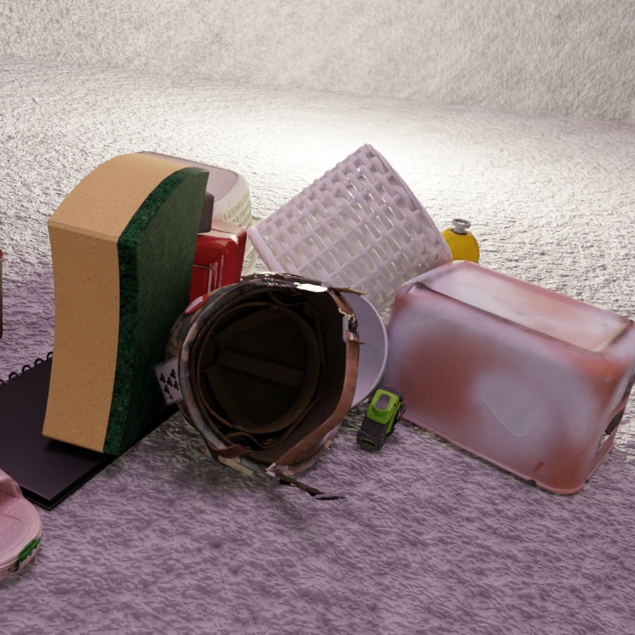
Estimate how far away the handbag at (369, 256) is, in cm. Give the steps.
Edges: (293, 250), (429, 249)
Real size ≈ 20.9 cm
Apparent size = √((429 - 293)² + (250 - 249)²) = 136 px
Focal length ≈ 810 px
Distance = focal length × real size / apparent size = 810 × 20.9 / 136 = 124.5 cm
